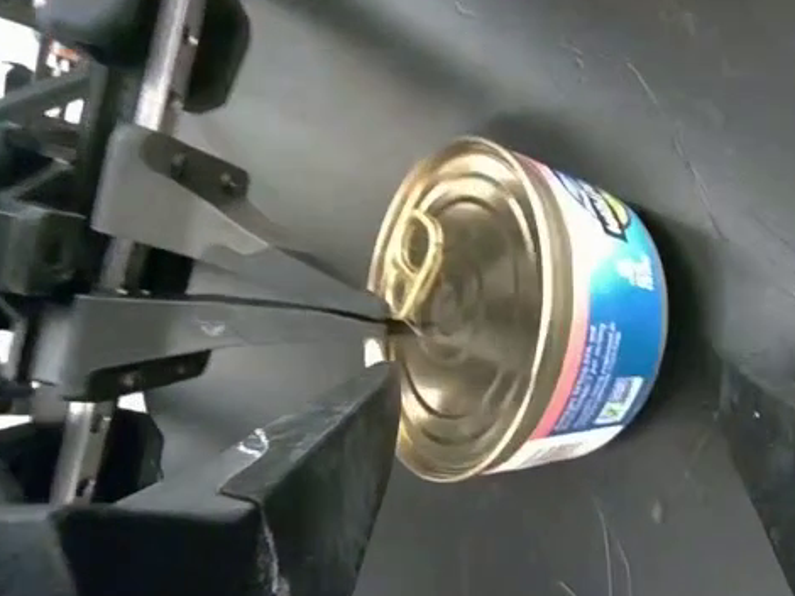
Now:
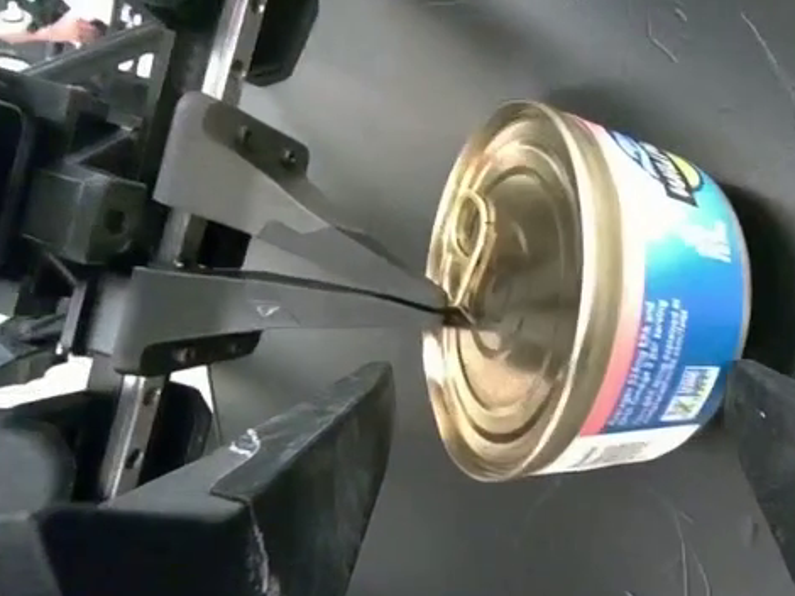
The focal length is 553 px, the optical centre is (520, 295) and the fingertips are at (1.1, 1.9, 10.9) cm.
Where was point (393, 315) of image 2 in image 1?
[339, 329]
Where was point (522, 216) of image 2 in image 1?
[471, 239]
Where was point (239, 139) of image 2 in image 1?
[176, 168]
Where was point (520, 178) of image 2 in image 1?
[469, 206]
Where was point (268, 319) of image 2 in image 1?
[215, 338]
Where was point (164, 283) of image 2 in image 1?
[108, 309]
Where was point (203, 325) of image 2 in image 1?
[149, 349]
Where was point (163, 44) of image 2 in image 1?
[96, 80]
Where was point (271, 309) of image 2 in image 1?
[218, 328]
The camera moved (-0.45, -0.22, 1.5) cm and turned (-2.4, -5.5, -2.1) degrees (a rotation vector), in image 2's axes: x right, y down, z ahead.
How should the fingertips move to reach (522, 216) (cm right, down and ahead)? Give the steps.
In image 1: (471, 239)
Lens distortion: small
Without the rotation = (471, 239) rotated by (2.4, 5.5, 2.1) degrees = (527, 215)
Disparity in x = 527 - 522 = 5 px, too small to triangulate
Depth ≈ 13.2 cm
Right of the camera = (x - centre x) * depth / focal length = (522 - 520) * 13.2 / 553 = 0.0 cm
Down from the camera = (y - centre y) * depth / focal length = (216 - 295) * 13.2 / 553 = -1.9 cm
Offset = (right, down, depth) - fingertips = (0.0, -1.9, 13.2) - (1.1, 1.9, 10.9) = (-1.1, -3.8, 2.3) cm
Would closing now pinch that exact spot? no
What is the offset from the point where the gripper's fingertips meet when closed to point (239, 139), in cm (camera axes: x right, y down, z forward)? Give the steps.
In image 1: (176, 168)
Lens distortion: small
Without the rotation = (176, 168) rotated by (2.4, 5.5, 2.1) degrees = (247, 140)
Disparity in x = 247 - 239 = 8 px, too small to triangulate
Depth ≈ 15.0 cm
Right of the camera = (x - centre x) * depth / focal length = (239 - 520) * 15.0 / 553 = -7.6 cm
Down from the camera = (y - centre y) * depth / focal length = (139 - 295) * 15.0 / 553 = -4.2 cm
Offset = (right, down, depth) - fingertips = (-7.6, -4.2, 15.0) - (1.1, 1.9, 10.9) = (-8.7, -6.1, 4.1) cm
Would closing now pinch that exact spot? no
